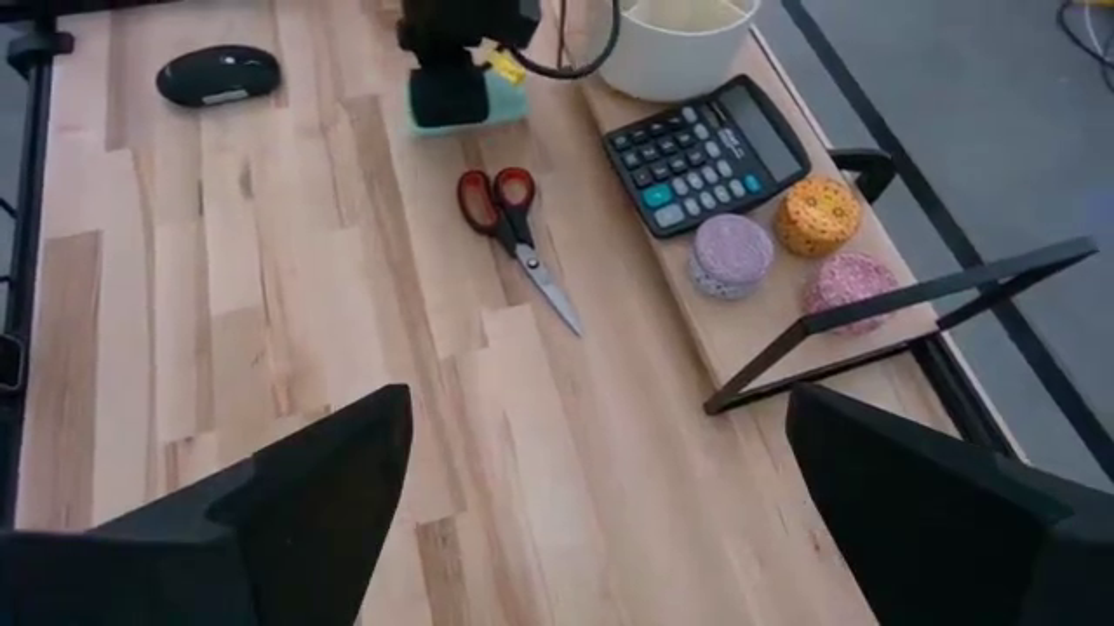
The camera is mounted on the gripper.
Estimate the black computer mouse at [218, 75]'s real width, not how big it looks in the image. Somewhere near 5.9 cm.
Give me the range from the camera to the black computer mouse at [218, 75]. Estimated at 56.2 cm.
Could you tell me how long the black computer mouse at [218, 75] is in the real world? 11.7 cm, roughly.
